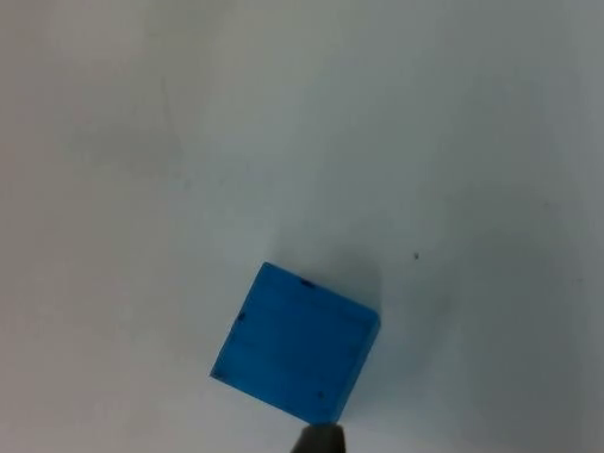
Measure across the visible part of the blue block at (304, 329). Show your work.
Actual size ≈ 4.9 cm
Edges: (270, 404), (324, 289)
Size in the image = √((324 - 270)² + (404 - 289)²) = 127 px
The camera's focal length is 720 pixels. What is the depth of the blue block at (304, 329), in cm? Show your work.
Distance from the camera = focal length · actual size / size in the image = 720 · 4.9 / 127 = 27.8 cm
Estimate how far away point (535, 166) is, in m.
0.336
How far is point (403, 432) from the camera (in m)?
0.322
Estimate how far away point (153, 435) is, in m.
0.328
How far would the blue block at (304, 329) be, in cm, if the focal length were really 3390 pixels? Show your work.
Distance from the camera = focal length · actual size / size in the image = 3390 · 4.9 / 127 = 130.8 cm
